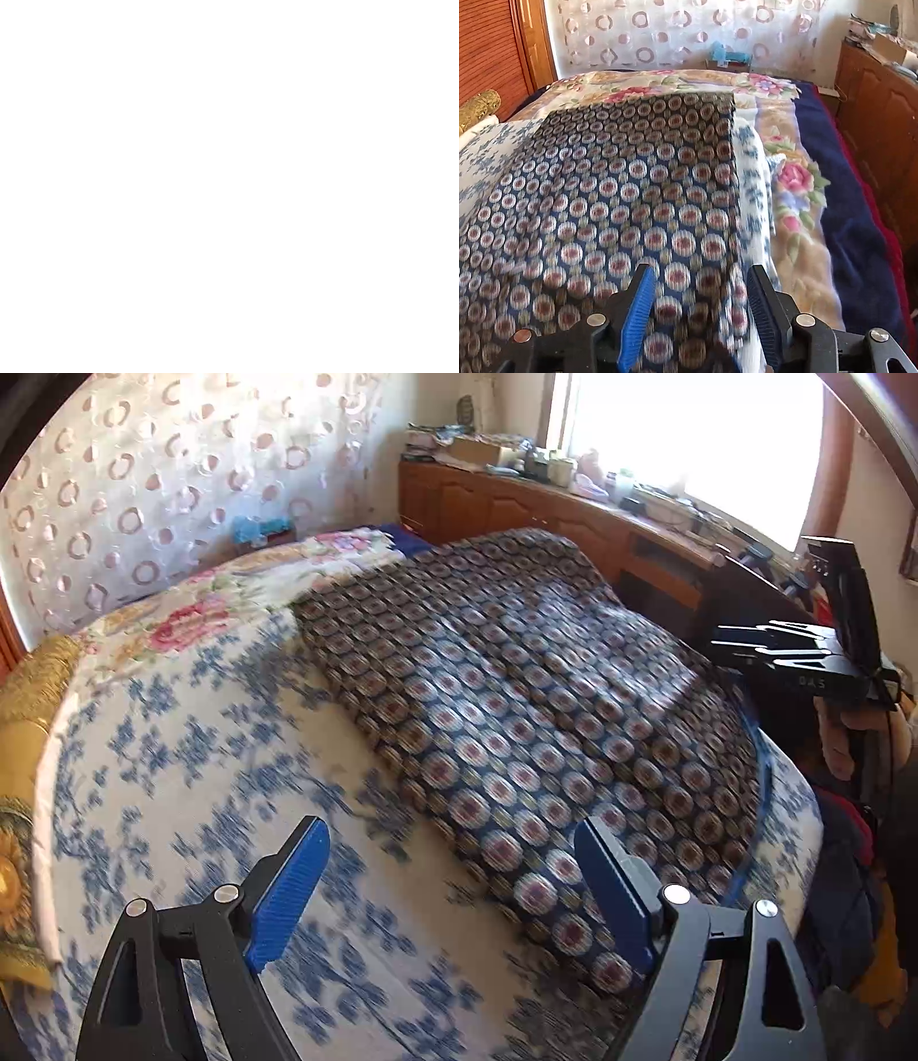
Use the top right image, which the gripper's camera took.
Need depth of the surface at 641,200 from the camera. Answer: The camera is 17.2 cm from the surface at 641,200.
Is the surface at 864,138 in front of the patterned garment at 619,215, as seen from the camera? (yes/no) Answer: no
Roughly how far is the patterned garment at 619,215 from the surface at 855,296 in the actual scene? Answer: roughly 47.8 cm
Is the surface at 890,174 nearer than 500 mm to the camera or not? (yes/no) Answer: no
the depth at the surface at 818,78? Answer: I'd estimate 176.8 cm.
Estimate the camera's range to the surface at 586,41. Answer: Close to 190.9 cm.
